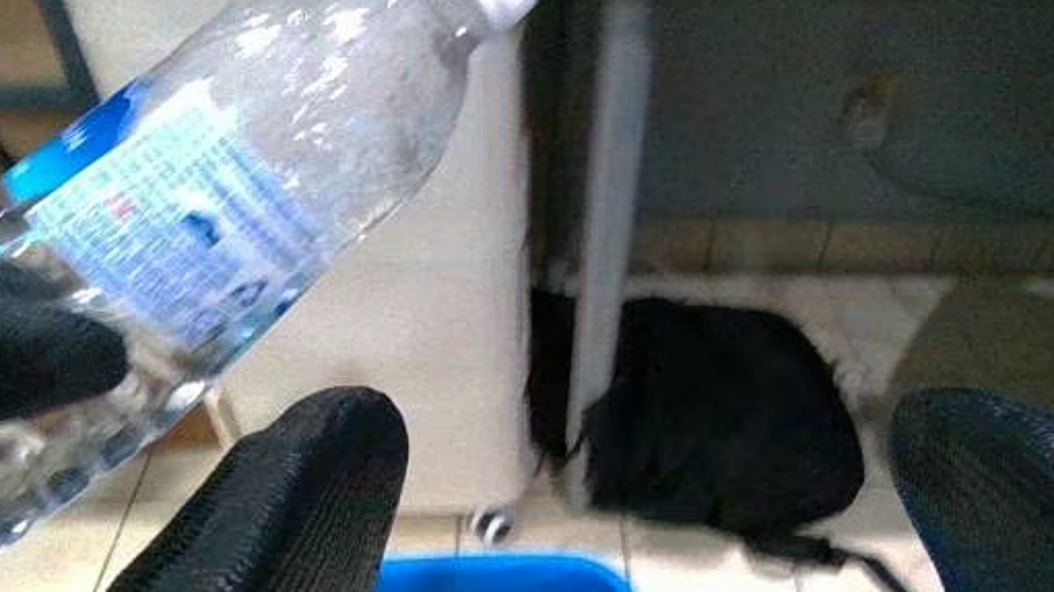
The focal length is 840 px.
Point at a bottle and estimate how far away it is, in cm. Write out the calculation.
Location: (248, 143)
Edges: (109, 97), (273, 325)
Apparent size = sqrt((273 - 109)**2 + (325 - 97)**2) = 281 px
Real size ~ 5.5 cm
Depth = focal length * real size / apparent size = 840 * 5.5 / 281 = 16.4 cm
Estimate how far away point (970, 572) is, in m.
0.085
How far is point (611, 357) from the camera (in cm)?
83.8
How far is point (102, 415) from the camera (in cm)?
16.6
